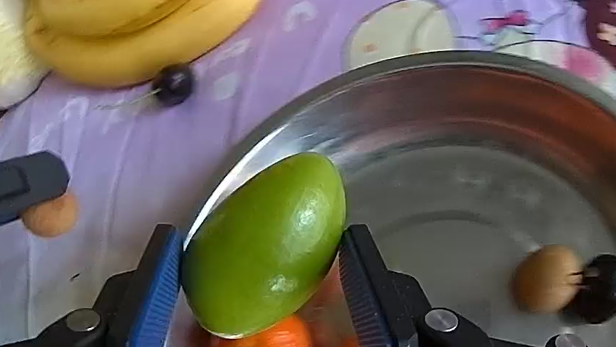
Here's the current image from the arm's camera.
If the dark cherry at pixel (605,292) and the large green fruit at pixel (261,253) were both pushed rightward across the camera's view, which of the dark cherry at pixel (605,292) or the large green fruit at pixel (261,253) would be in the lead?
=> The dark cherry
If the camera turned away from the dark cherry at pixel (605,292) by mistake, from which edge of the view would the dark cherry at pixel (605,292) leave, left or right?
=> Right
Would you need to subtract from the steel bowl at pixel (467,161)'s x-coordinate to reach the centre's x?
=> Yes
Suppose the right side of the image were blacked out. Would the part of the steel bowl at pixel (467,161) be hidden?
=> Yes
